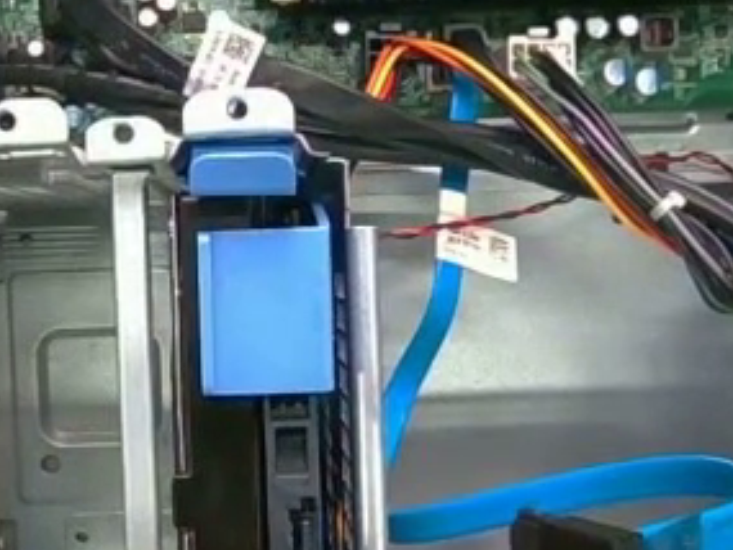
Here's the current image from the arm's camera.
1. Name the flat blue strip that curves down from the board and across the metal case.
A flat data cable
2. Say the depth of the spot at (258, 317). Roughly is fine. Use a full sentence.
The distance from the camera to the spot at (258, 317) is 161 mm.
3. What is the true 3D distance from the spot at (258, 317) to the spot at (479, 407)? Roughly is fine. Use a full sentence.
Measured point to point, the spot at (258, 317) and the spot at (479, 407) are 180 mm apart.
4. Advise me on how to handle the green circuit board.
Ground yourself first and hold it by its edges, without touching the components.
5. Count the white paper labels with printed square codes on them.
There are two white labels with printed square codes.
